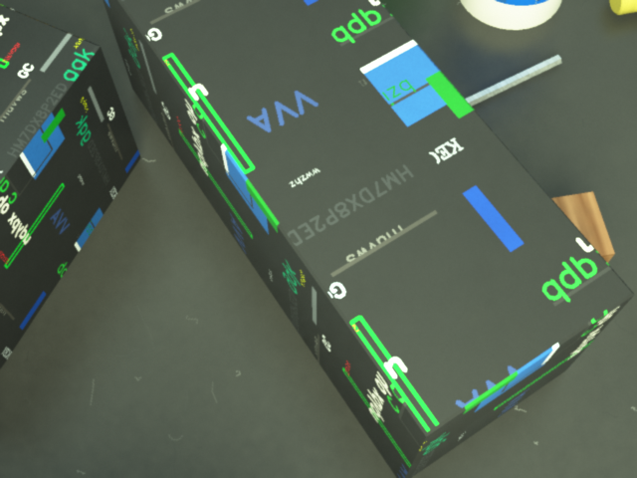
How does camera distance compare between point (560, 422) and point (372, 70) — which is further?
point (560, 422)

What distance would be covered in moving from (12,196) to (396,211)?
0.117m

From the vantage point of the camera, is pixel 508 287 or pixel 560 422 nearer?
pixel 508 287

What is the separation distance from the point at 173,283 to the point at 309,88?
0.314 ft

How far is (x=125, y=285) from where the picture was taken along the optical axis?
31.5 cm

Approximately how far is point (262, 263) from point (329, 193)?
59 mm

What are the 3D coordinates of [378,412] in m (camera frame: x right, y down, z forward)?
(0.018, 0.051, 0.255)

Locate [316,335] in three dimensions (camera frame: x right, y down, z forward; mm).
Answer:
(-1, 31, 279)

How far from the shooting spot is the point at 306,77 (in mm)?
265

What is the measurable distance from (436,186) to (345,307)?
0.149 ft

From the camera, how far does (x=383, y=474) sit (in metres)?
0.287

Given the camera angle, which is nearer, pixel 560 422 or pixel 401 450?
pixel 401 450

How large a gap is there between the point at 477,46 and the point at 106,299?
0.182 m

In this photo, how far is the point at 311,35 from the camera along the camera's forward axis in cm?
27.1

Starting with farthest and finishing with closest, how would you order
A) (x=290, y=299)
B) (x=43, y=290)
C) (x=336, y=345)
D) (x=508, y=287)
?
(x=43, y=290)
(x=290, y=299)
(x=336, y=345)
(x=508, y=287)

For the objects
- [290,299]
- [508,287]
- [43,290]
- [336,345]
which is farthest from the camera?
[43,290]

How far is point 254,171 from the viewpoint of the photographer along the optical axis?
0.822 feet

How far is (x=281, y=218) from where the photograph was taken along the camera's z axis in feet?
0.801

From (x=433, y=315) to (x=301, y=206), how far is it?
0.159 ft

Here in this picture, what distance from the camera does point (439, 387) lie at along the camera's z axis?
0.733 ft

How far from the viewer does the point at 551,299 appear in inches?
9.20

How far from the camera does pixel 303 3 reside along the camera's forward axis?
0.277 meters

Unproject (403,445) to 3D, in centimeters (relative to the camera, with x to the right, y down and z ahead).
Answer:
(2.4, 5.9, 24.9)
